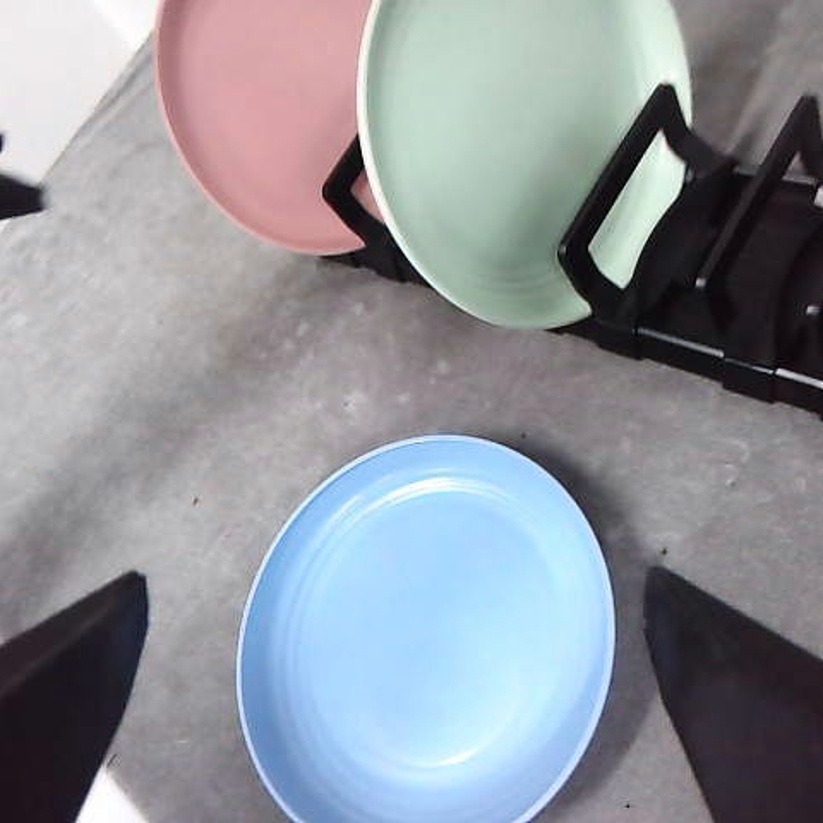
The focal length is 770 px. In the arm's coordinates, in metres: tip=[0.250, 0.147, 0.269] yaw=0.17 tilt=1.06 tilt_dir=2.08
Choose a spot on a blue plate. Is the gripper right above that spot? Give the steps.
Blue plate: at (426, 626)
Where the gripper would land: (718, 800)
Error right in the picture ≈ -0.119 m
Error up in the picture ≈ 0.082 m
Picture right, in the arm's axes = (cos(yaw), sin(yaw)) = (cos(0.17), sin(0.17)) = (0.986, 0.169)
Picture up, in the arm's axes = (-sin(yaw), cos(yaw)) = (-0.169, 0.986)
Move = error right · picture right + error up · picture up = -0.119 · (0.986, 0.169) + 0.082 · (-0.169, 0.986) = (-0.131, 0.061) m
Goal = tip + move = (0.250, 0.147) + (-0.131, 0.061) = (0.119, 0.208) m
Length of the move = √((-0.131)² + 0.061²) = 0.145 m
Lined up (within 0.02 m)? 0.145 ≥ 0.02, so no
